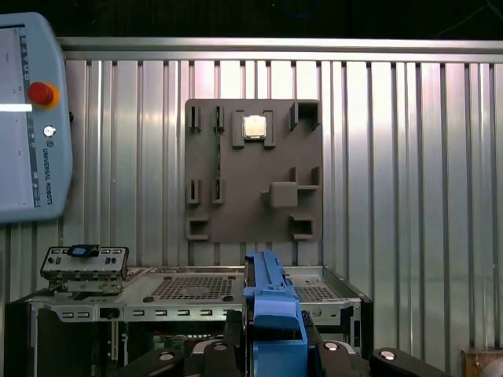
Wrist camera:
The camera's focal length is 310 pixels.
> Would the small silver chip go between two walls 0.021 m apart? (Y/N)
N
